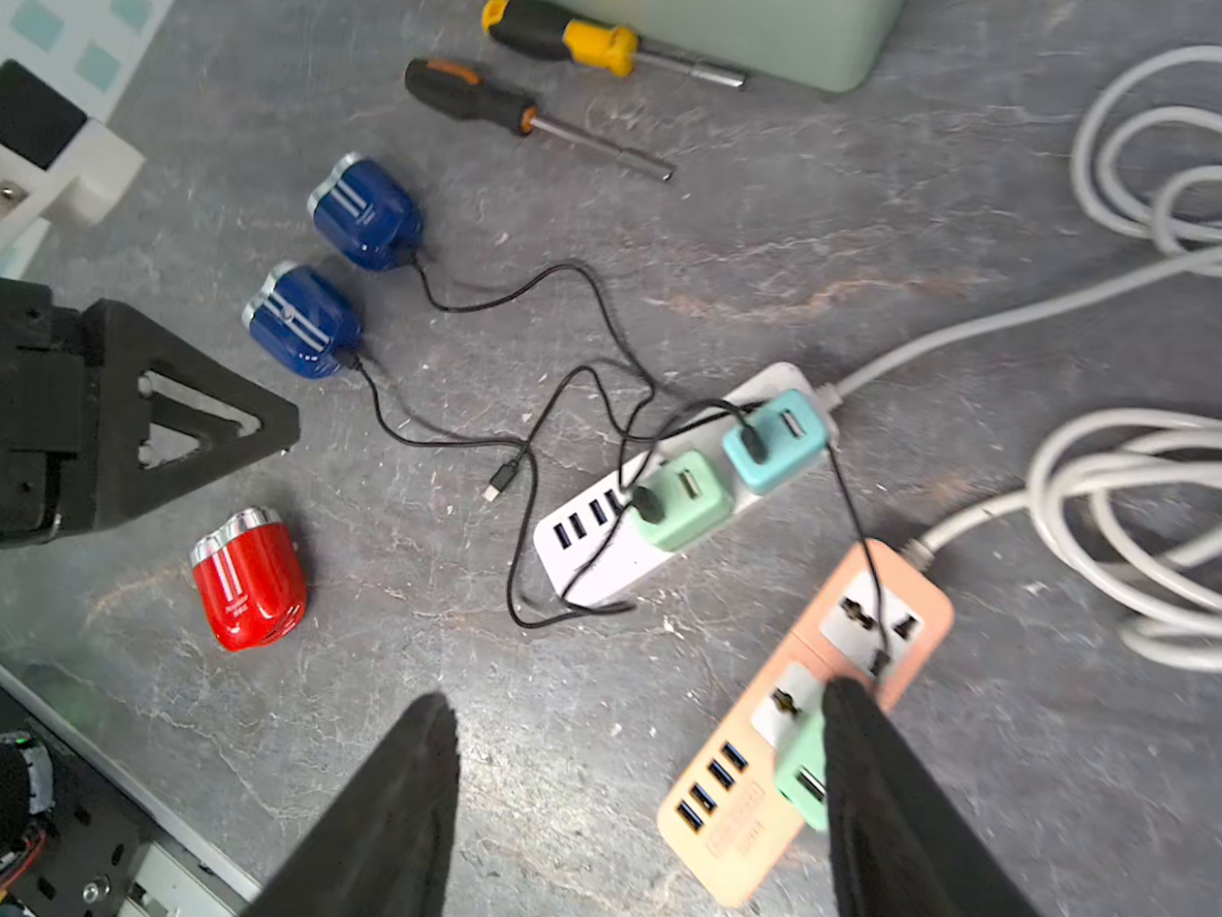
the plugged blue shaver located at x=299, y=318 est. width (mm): 67
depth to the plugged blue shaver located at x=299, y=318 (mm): 404
